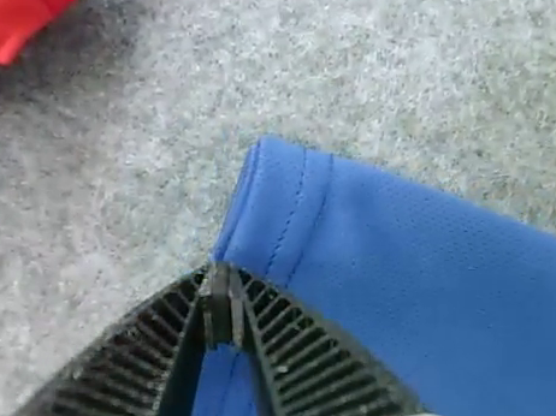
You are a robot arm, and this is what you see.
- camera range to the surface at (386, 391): 8.7 cm
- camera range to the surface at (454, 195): 15.2 cm
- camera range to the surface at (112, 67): 14.3 cm
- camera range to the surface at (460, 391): 14.1 cm
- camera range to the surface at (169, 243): 14.2 cm
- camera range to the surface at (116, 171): 14.2 cm
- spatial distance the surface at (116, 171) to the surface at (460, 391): 10.4 cm
